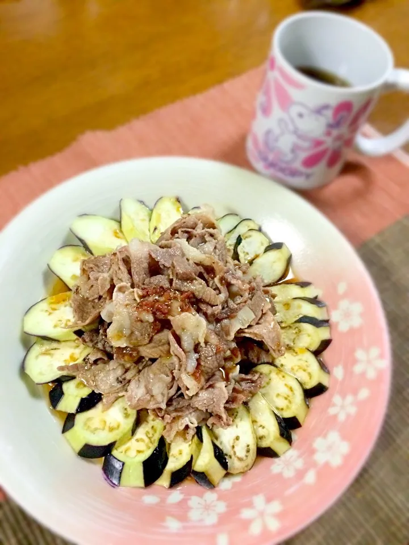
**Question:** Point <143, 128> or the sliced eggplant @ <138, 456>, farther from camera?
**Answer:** point <143, 128>

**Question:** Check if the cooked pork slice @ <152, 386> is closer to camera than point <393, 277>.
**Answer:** Yep

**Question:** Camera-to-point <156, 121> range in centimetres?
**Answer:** 56.8

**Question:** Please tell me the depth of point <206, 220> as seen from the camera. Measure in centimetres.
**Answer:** 43.5

